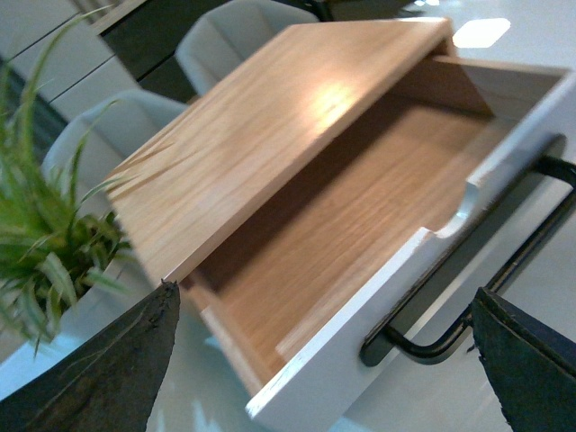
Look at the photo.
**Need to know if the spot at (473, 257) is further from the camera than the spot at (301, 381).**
yes

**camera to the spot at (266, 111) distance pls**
14.6 in

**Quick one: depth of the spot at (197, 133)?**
16.3 in

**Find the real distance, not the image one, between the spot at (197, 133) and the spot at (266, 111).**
3.7 in

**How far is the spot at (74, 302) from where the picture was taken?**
17.2 in

